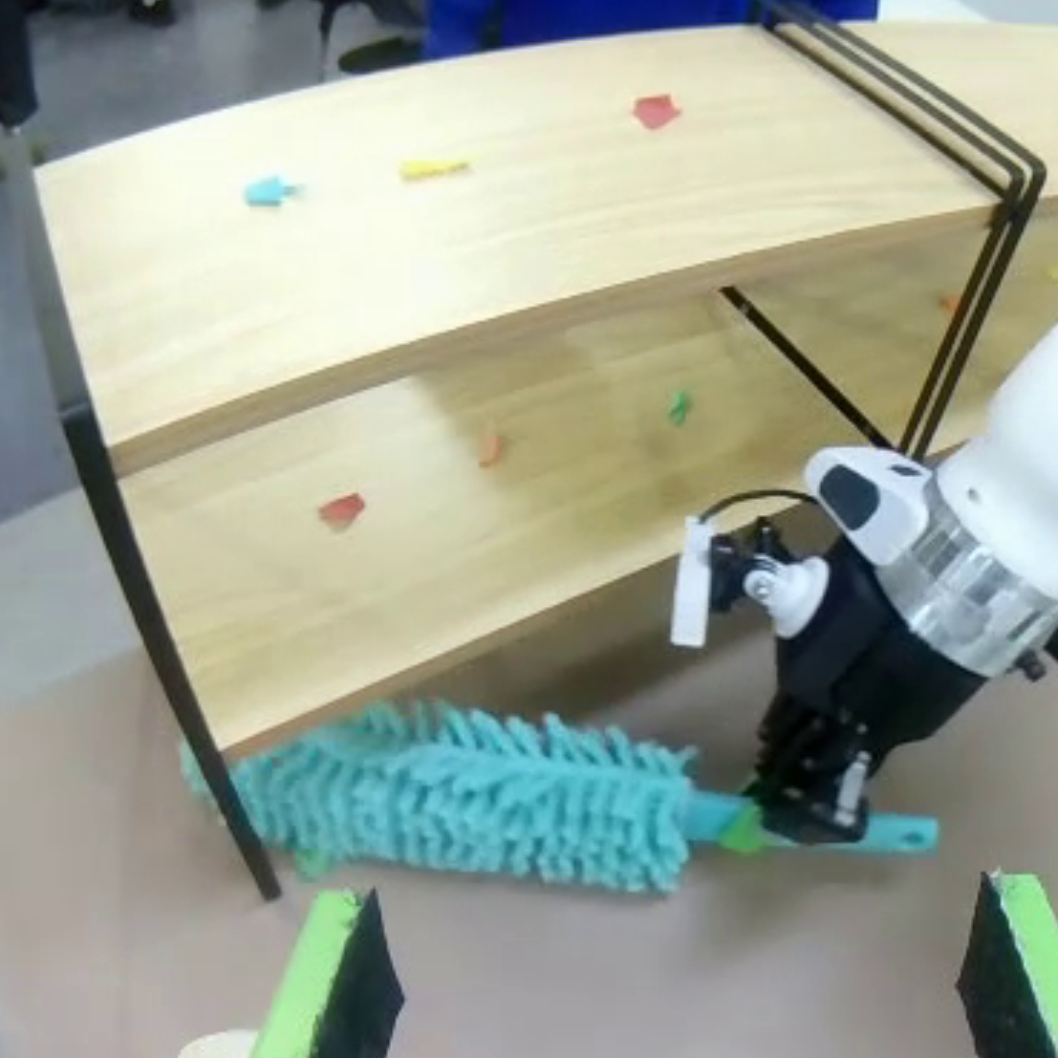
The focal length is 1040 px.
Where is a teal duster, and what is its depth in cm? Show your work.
Pixel: (485, 795)
Edges: (517, 876), (526, 722)
Size in the image = sqrt((526 - 517)^2 + (876 - 722)^2) = 154 px
True size: about 8.6 cm
Distance from the camera = focal length * true size / size in the image = 1040 * 8.6 / 154 = 58.1 cm
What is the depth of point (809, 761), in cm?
48.9
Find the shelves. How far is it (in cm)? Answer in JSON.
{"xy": [712, 216], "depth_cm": 38.8}
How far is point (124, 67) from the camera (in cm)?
251.1
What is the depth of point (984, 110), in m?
0.503
